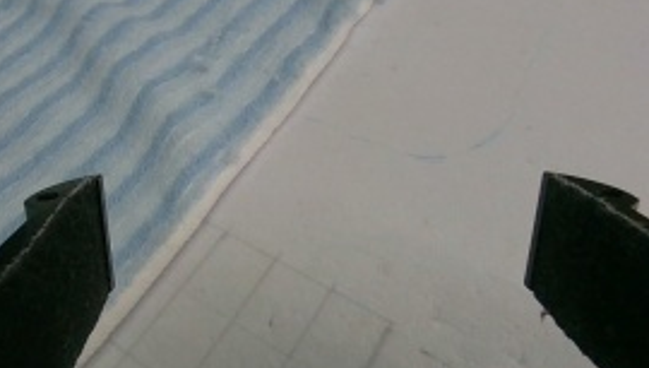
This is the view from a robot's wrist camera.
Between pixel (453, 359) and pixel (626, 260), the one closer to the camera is pixel (626, 260).
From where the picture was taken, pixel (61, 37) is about 22.7 cm away.
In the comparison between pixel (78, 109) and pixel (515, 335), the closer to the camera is pixel (515, 335).
